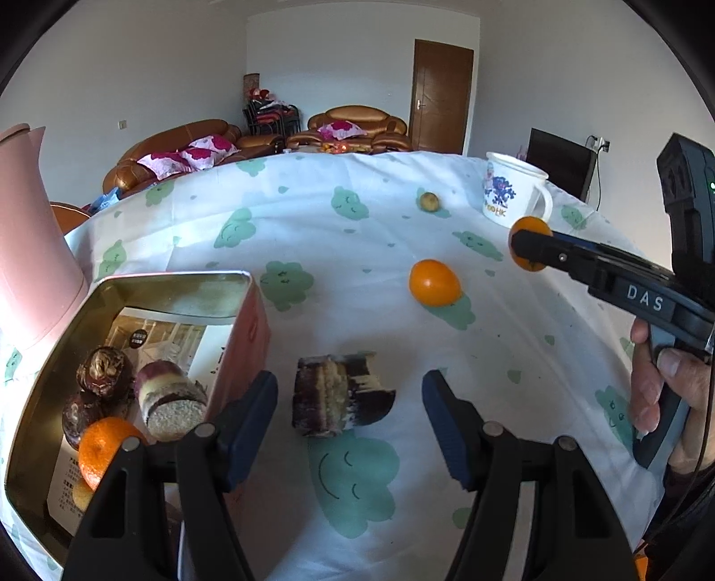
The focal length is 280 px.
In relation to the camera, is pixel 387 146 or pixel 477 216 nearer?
pixel 477 216

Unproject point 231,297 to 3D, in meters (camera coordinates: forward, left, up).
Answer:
(0.176, 0.082, 0.006)

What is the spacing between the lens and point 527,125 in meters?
1.678

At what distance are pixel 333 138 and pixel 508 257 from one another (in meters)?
3.272

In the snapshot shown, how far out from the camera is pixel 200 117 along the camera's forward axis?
2449mm

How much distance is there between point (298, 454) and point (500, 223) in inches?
15.08

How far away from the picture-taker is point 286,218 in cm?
30.6

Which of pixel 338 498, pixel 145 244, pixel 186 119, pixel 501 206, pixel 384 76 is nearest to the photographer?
pixel 338 498

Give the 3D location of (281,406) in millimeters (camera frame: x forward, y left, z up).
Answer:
(143, 39, -57)

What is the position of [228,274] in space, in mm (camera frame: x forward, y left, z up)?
(160, 77, 20)

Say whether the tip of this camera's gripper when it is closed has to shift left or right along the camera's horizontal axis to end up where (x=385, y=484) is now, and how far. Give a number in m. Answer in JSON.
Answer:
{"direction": "right", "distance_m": 0.018}

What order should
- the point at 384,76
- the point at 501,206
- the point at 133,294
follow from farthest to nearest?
the point at 384,76 → the point at 501,206 → the point at 133,294

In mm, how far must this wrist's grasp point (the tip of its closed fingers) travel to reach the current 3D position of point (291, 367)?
49

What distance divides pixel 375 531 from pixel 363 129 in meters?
3.792

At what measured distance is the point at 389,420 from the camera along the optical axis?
13.8 centimetres

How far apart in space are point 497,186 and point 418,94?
161.82 inches

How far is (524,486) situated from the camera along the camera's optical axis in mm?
102

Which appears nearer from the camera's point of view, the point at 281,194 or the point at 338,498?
the point at 338,498

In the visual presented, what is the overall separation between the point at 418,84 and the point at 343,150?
2586mm

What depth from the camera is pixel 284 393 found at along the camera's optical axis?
0.150 meters

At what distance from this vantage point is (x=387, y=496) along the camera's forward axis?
0.350ft

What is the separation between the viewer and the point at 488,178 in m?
0.330

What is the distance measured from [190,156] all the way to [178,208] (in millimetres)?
2406

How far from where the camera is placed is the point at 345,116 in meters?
3.055

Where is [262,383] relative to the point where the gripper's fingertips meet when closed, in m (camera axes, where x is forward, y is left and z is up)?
(-0.034, 0.033, 0.005)

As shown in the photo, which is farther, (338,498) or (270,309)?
(270,309)

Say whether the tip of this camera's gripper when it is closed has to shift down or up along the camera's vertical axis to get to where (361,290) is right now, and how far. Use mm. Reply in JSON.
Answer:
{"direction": "up", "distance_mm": 47}
